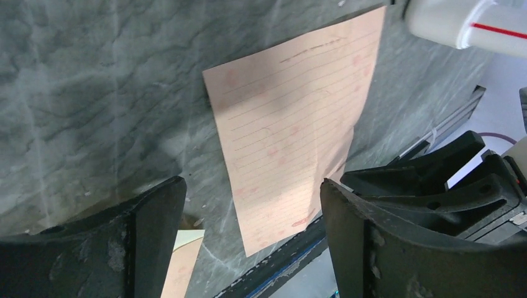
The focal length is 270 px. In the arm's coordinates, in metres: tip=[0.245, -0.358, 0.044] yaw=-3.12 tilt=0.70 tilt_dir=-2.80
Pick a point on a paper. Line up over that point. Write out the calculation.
Paper: pixel (288, 93)
Going straight down, the gripper lands at: (222, 154)
Offset right in the picture ≈ 0.052 m
Offset up in the picture ≈ 0.026 m
Picture right, in the arm's axes = (cos(yaw), sin(yaw)) = (cos(-3.12), sin(-3.12)) = (-1.000, -0.022)
Picture up, in the arm's axes = (-sin(yaw), cos(yaw)) = (0.022, -1.000)
Move = offset right × picture right + offset up × picture up = 0.052 × (-1.000, -0.022) + 0.026 × (0.022, -1.000) = (-0.051, -0.027) m
Goal = tip + move = (0.245, -0.358) + (-0.051, -0.027) = (0.194, -0.385) m
Length of the move = √((-0.051)² + (-0.027)²) = 0.058 m
Lined up to begin with (within 0.02 m)? 0.058 ≥ 0.02, so no
